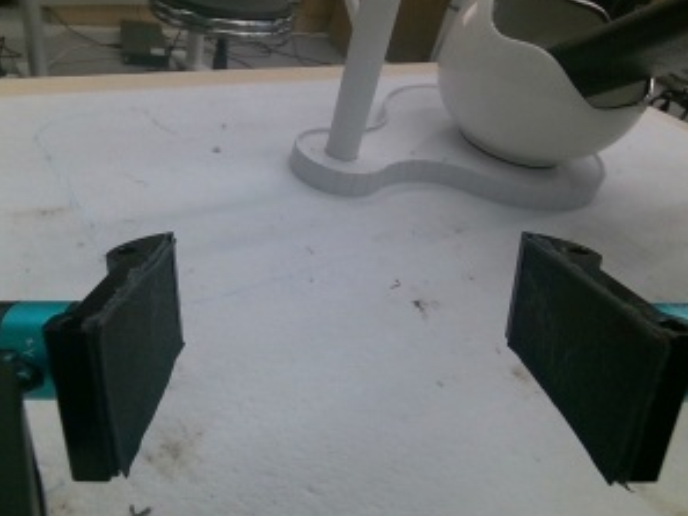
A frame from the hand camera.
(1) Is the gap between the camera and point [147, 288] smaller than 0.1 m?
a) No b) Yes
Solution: b) Yes
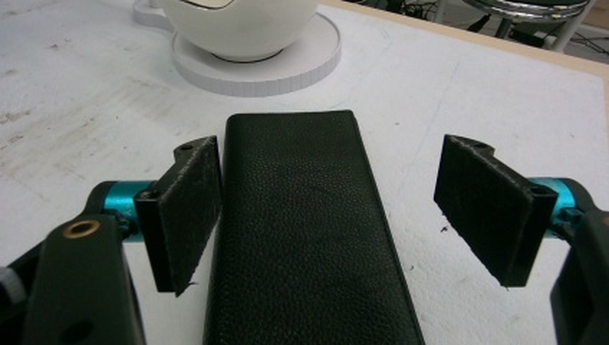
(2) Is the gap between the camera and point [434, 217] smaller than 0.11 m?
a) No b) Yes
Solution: a) No
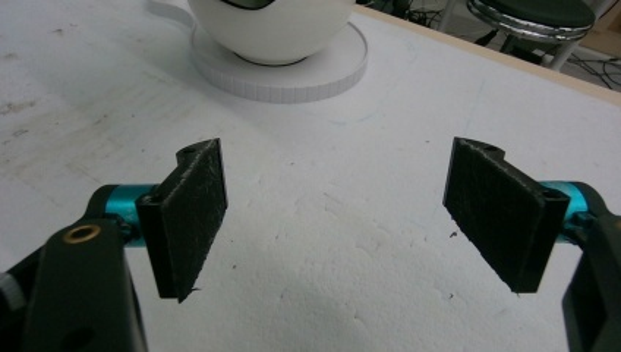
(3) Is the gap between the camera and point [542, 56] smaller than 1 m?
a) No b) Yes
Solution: a) No
